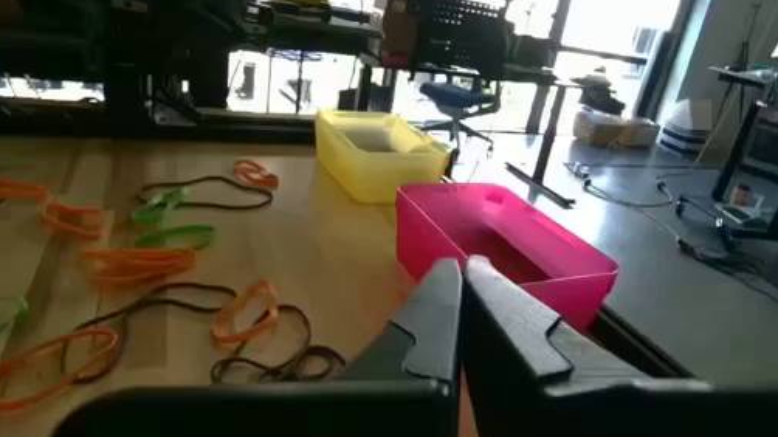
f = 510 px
(1) Teleop check — nudging the hand 80 cm forward, would it still be short of the pink basket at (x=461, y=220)? Answer yes or no.
Solution: no
